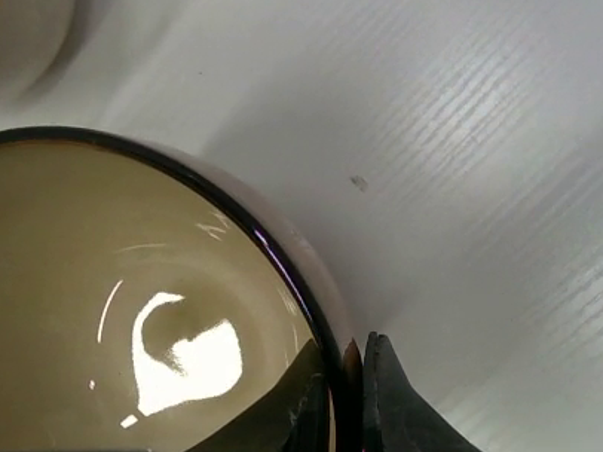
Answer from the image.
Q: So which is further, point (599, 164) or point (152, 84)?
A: point (152, 84)
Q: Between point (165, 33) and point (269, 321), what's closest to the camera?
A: point (269, 321)
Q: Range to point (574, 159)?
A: roughly 18.8 centimetres
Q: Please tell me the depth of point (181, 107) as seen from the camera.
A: roughly 22.4 centimetres
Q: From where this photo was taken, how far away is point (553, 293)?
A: roughly 19.1 centimetres
